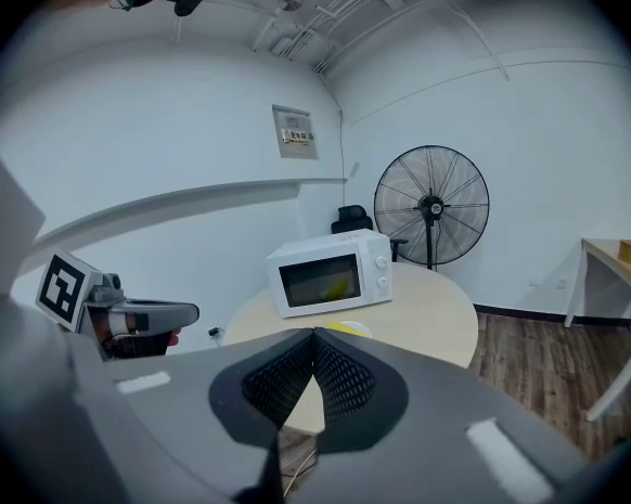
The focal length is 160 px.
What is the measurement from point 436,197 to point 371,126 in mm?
1177

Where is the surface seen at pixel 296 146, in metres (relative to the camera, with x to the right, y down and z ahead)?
(-0.184, -1.016, 1.417)

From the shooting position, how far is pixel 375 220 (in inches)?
43.25

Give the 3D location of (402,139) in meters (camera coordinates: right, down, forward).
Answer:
(0.839, -1.086, 1.279)

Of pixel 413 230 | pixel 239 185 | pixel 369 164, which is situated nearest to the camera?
pixel 413 230

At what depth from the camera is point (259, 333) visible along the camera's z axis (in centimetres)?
55.2

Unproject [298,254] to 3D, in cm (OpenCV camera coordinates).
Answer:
(-5.7, 0.7, 54.9)

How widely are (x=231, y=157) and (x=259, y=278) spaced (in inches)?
39.95

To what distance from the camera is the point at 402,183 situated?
95.2cm

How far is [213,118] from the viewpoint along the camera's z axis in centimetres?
92.1

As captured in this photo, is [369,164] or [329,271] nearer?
[329,271]

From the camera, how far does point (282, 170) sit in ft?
4.348

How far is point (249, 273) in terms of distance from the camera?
4.425 ft

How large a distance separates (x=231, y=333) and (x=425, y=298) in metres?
0.762

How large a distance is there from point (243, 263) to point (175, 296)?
0.598 m

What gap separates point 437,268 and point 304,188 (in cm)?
152.9

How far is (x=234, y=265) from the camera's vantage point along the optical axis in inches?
49.95

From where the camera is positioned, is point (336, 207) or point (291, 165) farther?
point (336, 207)

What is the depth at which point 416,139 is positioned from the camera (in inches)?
46.52

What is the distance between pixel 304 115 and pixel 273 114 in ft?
1.250

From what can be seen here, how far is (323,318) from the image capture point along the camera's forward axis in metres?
0.582

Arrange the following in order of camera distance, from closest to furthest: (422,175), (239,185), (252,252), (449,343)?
(449,343)
(422,175)
(239,185)
(252,252)
